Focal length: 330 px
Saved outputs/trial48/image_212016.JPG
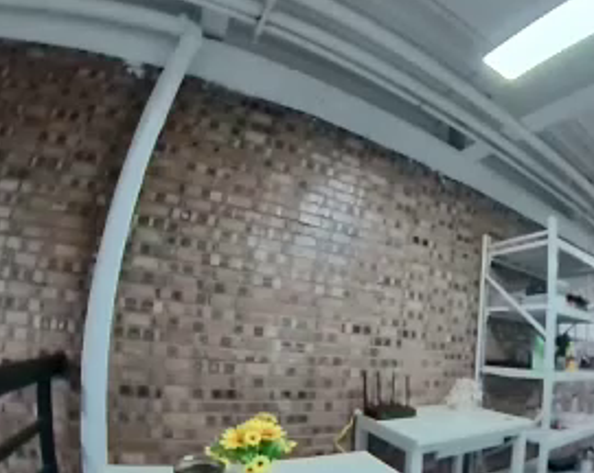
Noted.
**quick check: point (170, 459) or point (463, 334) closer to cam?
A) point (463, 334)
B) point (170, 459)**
B) point (170, 459)

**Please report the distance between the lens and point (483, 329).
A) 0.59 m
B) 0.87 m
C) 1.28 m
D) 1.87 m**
D) 1.87 m

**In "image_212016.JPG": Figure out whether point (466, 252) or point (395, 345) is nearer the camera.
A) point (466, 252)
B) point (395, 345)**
B) point (395, 345)

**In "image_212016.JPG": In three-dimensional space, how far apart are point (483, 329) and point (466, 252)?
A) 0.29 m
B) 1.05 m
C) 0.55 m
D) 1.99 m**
C) 0.55 m

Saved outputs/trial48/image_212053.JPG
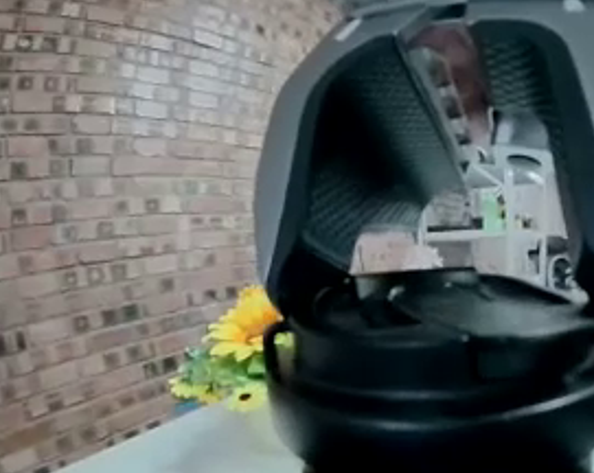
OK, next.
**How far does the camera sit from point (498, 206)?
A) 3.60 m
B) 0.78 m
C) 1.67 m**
C) 1.67 m

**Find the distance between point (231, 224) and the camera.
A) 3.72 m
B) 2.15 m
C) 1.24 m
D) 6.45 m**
C) 1.24 m

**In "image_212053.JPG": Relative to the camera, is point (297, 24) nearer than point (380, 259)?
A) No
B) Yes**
B) Yes

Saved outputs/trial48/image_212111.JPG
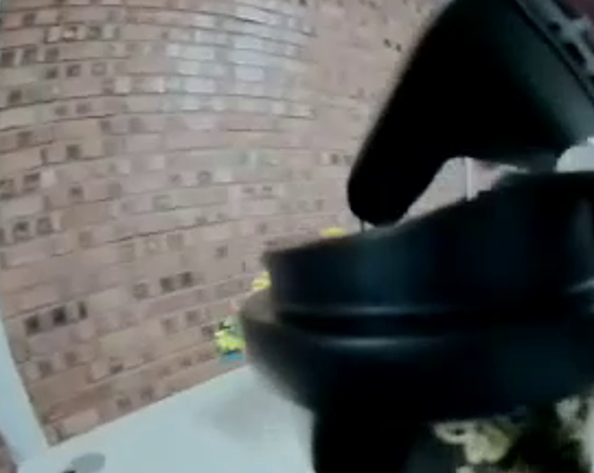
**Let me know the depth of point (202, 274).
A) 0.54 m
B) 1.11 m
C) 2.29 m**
B) 1.11 m

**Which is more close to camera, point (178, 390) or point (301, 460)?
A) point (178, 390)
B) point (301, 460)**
B) point (301, 460)

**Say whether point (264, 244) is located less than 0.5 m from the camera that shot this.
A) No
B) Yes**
A) No

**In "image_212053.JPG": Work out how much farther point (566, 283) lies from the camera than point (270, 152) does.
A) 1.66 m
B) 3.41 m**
A) 1.66 m

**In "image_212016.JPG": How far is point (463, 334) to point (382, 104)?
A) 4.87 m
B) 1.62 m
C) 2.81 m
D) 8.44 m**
B) 1.62 m

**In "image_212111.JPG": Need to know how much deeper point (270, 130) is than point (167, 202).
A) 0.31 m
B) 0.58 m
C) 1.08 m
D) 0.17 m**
D) 0.17 m

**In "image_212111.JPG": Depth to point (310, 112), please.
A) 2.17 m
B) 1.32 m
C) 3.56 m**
B) 1.32 m

